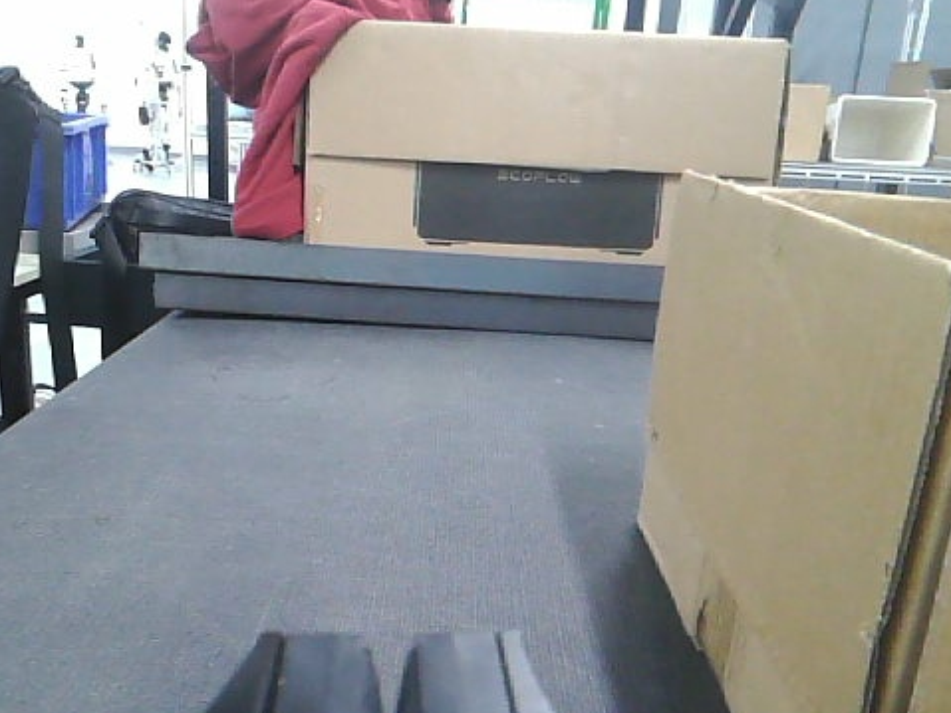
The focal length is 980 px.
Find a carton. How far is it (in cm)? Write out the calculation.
Pixel: (479, 140)
Opposite edges: (306, 132), (776, 155)
Size in pixels = √((776 − 306)² + (155 − 132)²) = 471 px
Physical size ≈ 45.5 cm
Depth = focal length × physical size ÷ size in pixels = 980 × 45.5 ÷ 471 = 94.7 cm
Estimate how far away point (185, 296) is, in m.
0.99
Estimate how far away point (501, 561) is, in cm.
51.7
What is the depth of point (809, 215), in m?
0.32
